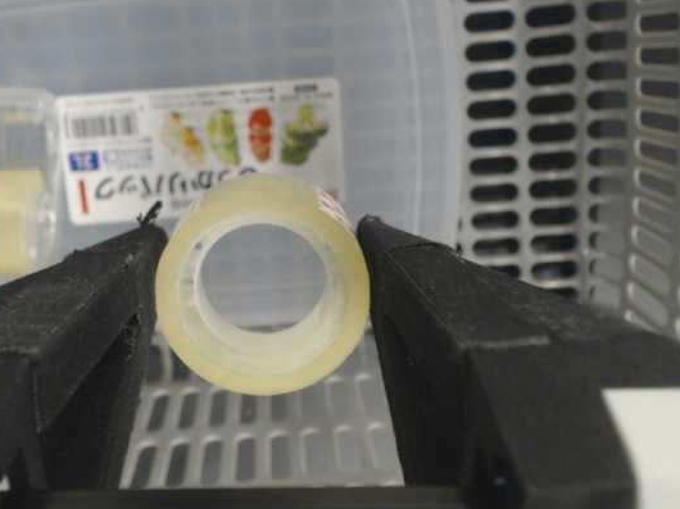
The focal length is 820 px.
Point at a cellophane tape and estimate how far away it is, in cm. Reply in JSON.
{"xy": [263, 355], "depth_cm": 15.3}
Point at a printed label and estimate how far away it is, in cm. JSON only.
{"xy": [229, 140], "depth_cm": 32.7}
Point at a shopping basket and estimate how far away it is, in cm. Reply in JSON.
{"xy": [601, 96], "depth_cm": 40.1}
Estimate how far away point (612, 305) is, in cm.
42.2
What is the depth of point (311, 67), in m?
0.32
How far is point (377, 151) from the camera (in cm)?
32.8
